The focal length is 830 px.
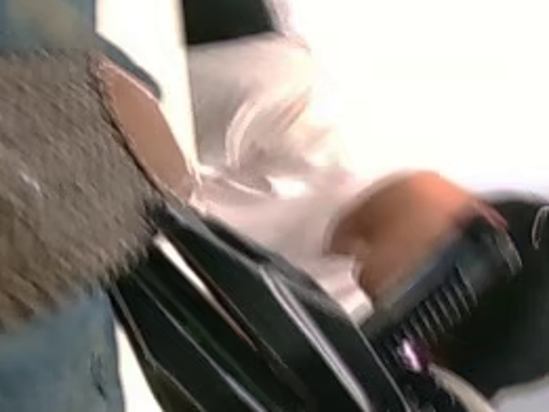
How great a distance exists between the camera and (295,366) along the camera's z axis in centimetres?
14.0

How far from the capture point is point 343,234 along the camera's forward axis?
36.27 inches

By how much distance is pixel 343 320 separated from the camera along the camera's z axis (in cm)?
14.9

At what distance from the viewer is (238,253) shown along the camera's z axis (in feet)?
0.452

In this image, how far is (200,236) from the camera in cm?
13.7

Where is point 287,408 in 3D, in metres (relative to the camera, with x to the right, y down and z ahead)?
(0.002, 0.036, 0.146)

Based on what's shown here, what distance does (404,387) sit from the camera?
152 millimetres

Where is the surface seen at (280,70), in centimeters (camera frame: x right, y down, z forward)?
(0.5, -15.6, 94.7)

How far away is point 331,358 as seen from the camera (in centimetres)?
14.1

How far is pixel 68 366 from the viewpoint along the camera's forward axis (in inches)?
13.68

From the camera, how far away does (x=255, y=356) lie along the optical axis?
142 mm

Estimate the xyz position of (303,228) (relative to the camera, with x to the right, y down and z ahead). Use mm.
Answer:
(32, 25, 954)
